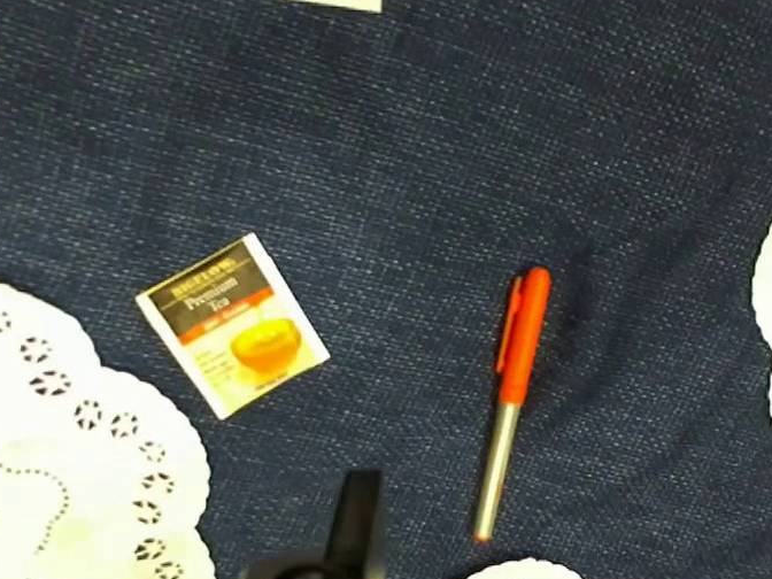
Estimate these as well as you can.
the tea packet_width (centimeters):
6
distance camera to the tea packet (centimeters):
36
